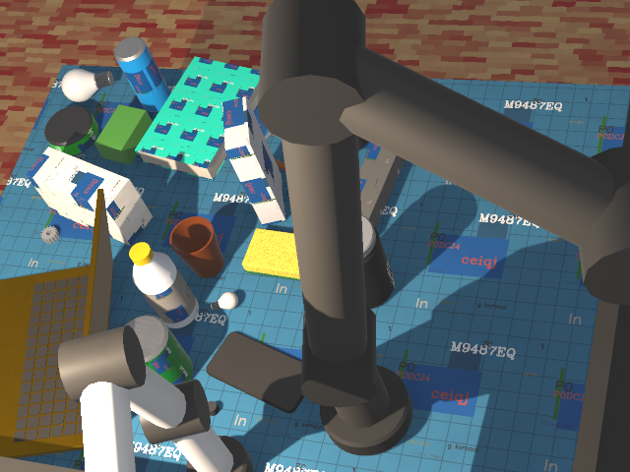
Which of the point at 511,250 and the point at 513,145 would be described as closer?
the point at 513,145

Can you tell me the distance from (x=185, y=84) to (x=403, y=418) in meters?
0.723

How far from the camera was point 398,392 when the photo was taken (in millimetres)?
1523

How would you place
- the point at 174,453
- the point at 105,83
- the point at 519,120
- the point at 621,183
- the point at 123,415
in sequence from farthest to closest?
the point at 105,83
the point at 519,120
the point at 174,453
the point at 123,415
the point at 621,183

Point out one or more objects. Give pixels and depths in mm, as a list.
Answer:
- box (253, 160): 1644 mm
- block (123, 134): 1892 mm

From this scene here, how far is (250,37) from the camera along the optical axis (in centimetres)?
322.5

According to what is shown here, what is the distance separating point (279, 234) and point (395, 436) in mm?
375

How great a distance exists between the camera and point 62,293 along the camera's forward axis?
1.778 m

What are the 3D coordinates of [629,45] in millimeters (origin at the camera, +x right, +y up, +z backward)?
(772, 467, -2886)

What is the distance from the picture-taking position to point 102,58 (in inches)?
130.88

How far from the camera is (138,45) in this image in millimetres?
1862

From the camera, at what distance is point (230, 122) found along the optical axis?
164.8cm

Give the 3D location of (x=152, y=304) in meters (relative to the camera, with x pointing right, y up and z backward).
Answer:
(-0.230, -0.097, -1.659)

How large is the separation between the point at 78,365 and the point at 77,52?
2340 mm

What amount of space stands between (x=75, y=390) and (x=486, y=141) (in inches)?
19.46

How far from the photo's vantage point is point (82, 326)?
173.4 cm

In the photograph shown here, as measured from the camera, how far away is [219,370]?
5.381 feet

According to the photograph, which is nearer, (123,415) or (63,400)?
(123,415)
